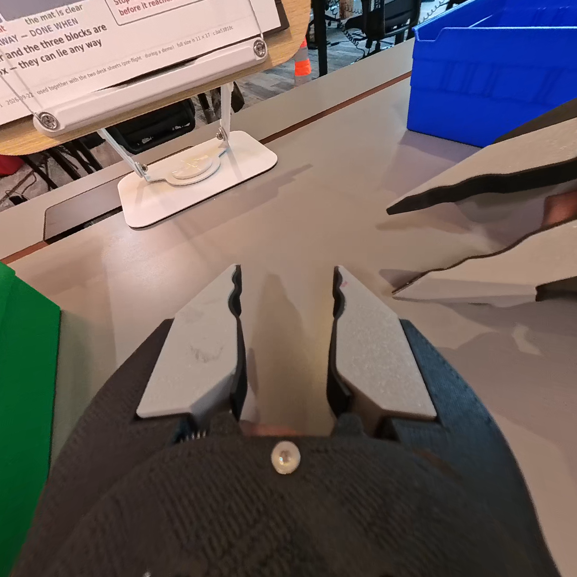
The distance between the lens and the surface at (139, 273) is 26.2cm.
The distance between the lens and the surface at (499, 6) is 32.7cm.
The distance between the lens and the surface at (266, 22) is 22.9cm.
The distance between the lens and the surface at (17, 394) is 16.2cm.
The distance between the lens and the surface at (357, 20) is 224.8cm.
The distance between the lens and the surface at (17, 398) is 16.1cm.
